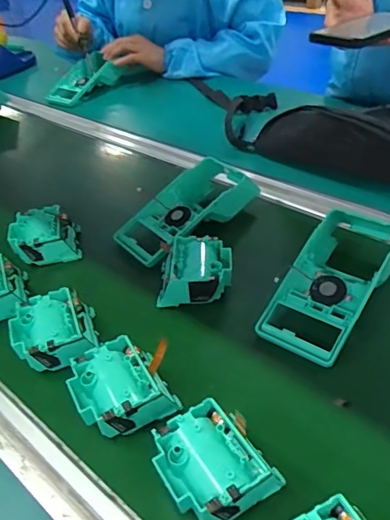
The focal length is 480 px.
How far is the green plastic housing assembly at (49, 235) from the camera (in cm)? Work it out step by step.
Edge pixels: (6, 235), (79, 235)
True span: about 9.2 cm
Apparent span = 79 - 6 = 73 px
Distance from the camera = focal length * true span / apparent span = 480 * 9.2 / 73 = 60.5 cm
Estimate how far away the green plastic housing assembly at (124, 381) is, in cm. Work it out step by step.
Edge pixels: (77, 411), (157, 373)
True span: about 7.7 cm
Apparent span = sqrt((157 - 77)^2 + (411 - 373)^2) = 89 px
Distance from the camera = focal length * true span / apparent span = 480 * 7.7 / 89 = 41.5 cm
